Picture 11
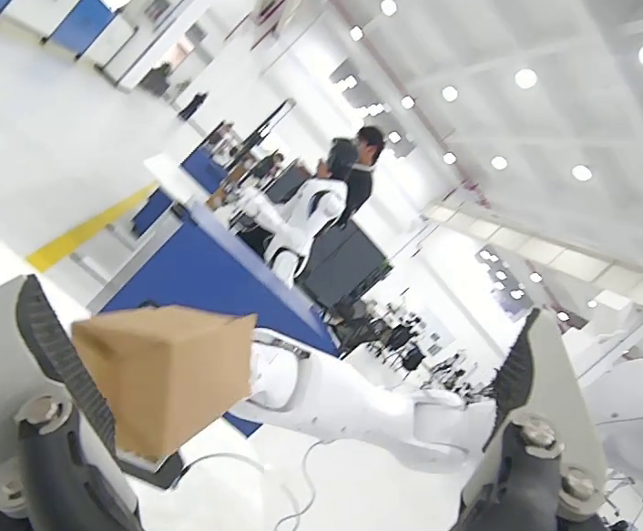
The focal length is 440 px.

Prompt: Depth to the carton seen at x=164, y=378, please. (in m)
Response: 0.26 m

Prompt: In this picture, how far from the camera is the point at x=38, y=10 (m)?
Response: 4.45 m

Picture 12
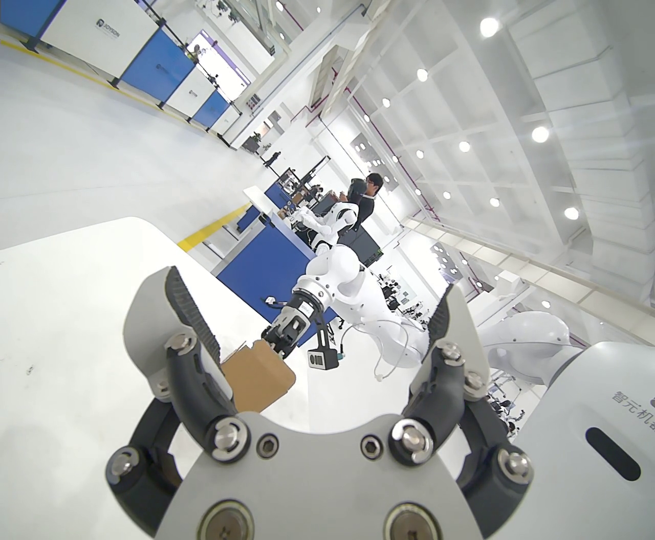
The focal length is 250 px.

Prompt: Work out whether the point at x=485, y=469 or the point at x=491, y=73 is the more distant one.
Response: The point at x=491, y=73

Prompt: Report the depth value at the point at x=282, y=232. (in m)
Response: 1.18 m

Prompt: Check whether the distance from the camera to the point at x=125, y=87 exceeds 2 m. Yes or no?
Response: Yes

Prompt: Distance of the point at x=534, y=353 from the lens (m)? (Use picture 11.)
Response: 0.10 m

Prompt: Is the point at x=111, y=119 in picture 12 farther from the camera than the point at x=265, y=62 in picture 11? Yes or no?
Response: No

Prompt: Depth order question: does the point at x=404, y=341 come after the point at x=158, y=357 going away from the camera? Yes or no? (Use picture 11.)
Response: Yes

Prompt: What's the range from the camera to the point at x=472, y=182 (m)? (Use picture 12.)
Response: 5.22 m

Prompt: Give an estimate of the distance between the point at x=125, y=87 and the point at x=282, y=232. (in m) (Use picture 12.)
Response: 4.41 m

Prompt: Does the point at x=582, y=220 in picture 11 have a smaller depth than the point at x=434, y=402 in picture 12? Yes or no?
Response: No

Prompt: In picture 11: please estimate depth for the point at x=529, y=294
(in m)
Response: 6.52 m

